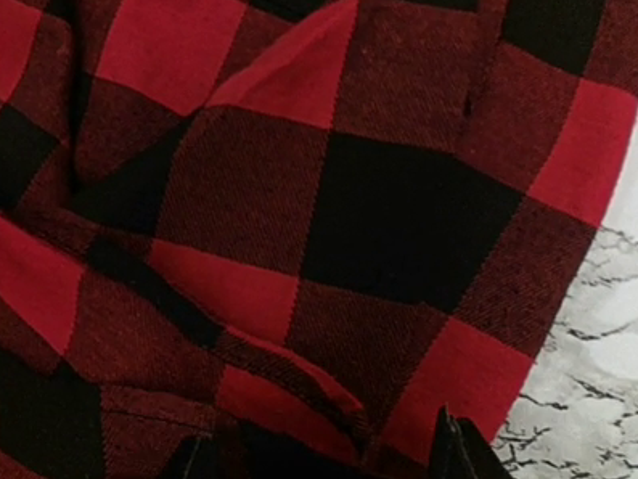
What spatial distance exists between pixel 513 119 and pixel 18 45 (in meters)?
0.16

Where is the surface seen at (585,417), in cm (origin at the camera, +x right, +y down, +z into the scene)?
(7.3, 5.0, 13.6)

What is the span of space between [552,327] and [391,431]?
1.93 inches

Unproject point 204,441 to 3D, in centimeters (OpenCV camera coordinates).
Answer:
(-1.9, 3.4, 8.9)

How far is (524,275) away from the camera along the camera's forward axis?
135mm

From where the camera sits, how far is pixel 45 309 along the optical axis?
12.5 centimetres

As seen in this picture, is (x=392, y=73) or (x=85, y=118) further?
(x=85, y=118)

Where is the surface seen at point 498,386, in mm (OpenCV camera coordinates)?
(45, 38, 133)

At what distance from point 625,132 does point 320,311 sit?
95 millimetres

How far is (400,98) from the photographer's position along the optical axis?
5.41 inches

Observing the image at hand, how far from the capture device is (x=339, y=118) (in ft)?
0.46

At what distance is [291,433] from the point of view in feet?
0.39

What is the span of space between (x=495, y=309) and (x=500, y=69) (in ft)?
0.21

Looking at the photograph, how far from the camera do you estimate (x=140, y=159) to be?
5.45 inches

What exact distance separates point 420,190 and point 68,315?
0.304 ft

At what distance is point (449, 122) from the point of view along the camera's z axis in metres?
0.14

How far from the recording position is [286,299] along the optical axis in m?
0.14

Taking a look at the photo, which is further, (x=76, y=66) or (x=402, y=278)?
(x=76, y=66)

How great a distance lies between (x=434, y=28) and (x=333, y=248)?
0.06m

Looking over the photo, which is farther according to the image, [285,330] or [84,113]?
[84,113]

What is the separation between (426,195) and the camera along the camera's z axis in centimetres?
13.9
